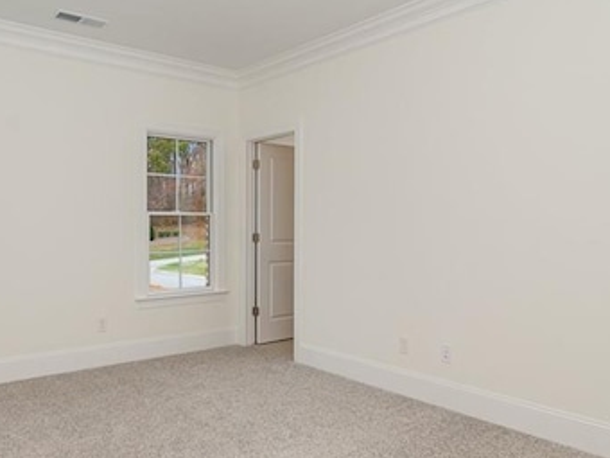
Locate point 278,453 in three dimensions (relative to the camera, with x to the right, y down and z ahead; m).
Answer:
(-0.15, 1.19, 3.01)

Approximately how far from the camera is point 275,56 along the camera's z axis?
504 centimetres

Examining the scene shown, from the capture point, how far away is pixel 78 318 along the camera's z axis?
4501 mm

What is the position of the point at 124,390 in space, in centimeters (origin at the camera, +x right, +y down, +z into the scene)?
(-132, 118, 398)

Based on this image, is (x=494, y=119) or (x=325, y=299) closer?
(x=494, y=119)

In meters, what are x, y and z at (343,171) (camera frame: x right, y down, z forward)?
(0.29, -0.46, 4.61)

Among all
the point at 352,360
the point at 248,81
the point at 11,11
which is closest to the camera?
the point at 11,11

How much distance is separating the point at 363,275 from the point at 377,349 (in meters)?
0.56

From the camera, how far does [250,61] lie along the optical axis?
5206 mm

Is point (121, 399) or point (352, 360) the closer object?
point (121, 399)

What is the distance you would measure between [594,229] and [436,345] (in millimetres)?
1259

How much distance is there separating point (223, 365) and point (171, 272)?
3.42ft

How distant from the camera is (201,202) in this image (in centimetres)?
547

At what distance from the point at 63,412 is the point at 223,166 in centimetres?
282

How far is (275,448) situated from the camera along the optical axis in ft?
10.1

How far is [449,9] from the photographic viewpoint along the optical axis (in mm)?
3864

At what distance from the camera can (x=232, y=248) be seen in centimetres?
561

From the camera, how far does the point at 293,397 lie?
3.98m

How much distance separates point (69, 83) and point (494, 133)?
323 cm

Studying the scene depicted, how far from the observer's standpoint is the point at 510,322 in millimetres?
3602

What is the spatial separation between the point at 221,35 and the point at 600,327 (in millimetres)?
3268

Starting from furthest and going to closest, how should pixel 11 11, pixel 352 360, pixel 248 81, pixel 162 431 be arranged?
pixel 248 81
pixel 352 360
pixel 11 11
pixel 162 431

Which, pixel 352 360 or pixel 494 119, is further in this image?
pixel 352 360
